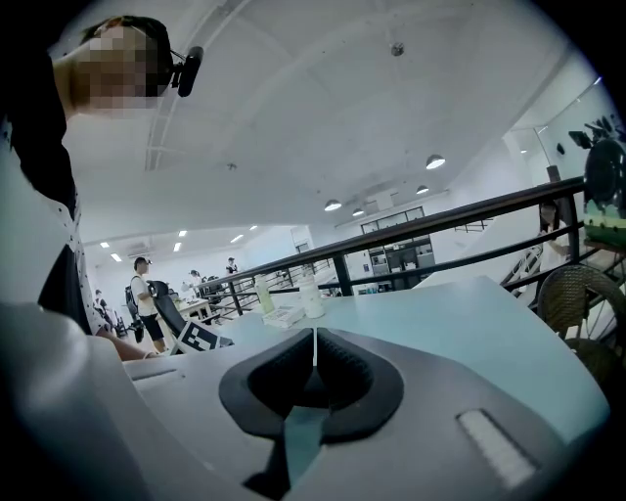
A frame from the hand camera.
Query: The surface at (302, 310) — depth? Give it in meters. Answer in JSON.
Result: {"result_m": 0.631}
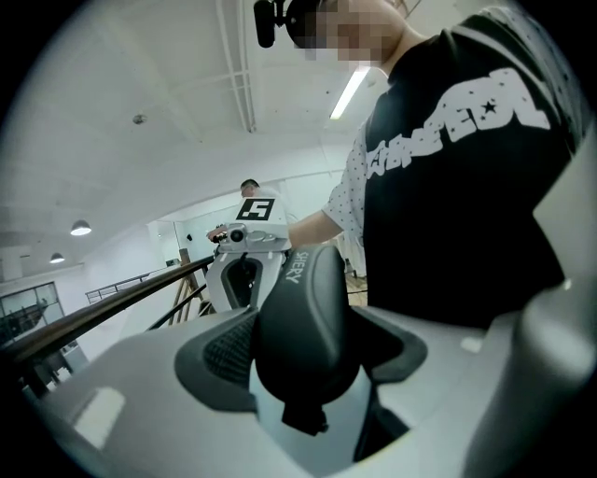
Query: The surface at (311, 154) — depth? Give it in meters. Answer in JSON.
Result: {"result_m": 3.008}
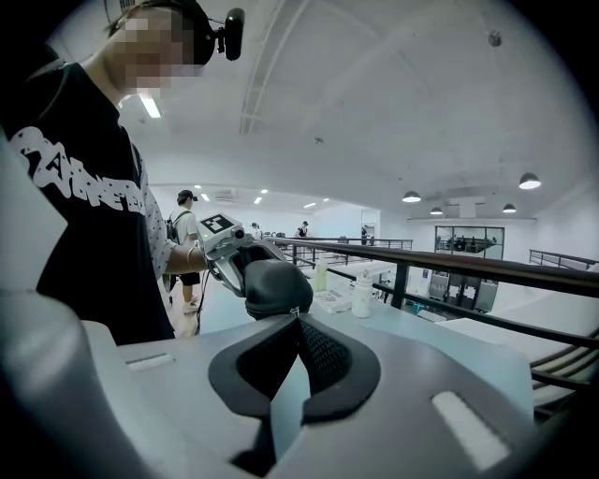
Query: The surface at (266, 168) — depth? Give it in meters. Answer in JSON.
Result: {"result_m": 3.328}
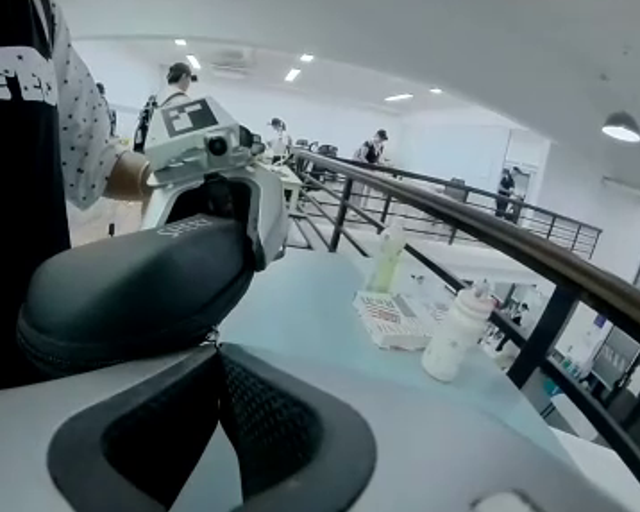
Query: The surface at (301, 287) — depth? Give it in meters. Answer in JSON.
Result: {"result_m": 0.748}
